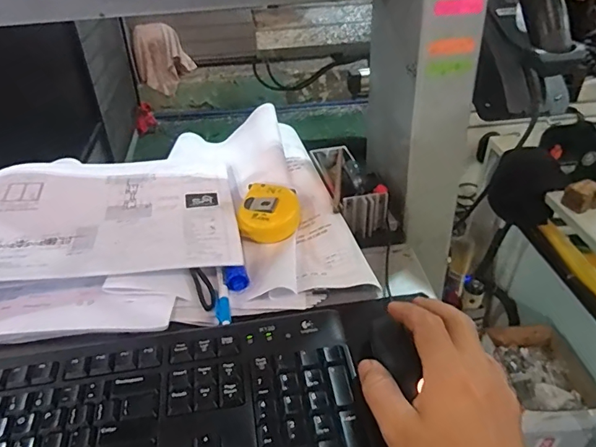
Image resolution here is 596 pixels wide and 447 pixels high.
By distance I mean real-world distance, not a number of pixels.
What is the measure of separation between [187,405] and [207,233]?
0.189m

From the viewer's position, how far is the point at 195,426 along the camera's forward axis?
1.072 feet

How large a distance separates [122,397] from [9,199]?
294 mm

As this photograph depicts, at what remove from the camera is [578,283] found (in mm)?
1139

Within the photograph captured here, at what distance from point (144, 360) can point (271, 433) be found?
0.123 m

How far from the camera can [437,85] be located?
0.461 metres

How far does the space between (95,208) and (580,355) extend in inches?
52.59

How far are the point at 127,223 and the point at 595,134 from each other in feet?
6.042

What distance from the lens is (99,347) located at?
15.08 inches

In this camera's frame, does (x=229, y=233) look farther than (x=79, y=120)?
No

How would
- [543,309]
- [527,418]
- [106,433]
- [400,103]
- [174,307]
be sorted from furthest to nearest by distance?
[543,309] > [527,418] > [400,103] > [174,307] > [106,433]

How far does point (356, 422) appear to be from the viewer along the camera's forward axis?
1.063 feet

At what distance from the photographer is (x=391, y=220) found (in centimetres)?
53.8

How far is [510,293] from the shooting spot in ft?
5.168

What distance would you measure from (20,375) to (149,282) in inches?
4.93

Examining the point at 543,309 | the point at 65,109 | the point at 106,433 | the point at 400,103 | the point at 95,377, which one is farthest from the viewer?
the point at 65,109

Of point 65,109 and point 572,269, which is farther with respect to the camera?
point 65,109

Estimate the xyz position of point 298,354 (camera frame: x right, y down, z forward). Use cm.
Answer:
(0.0, 10.6, 37.2)

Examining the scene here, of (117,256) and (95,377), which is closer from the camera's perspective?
(95,377)

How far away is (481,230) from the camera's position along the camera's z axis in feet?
5.555

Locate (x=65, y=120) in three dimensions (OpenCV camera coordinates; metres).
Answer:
(-1.179, -0.519, 2.373)

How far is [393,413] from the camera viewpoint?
300 millimetres

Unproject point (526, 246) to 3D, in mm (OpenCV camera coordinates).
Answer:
(756, 79, 1548)
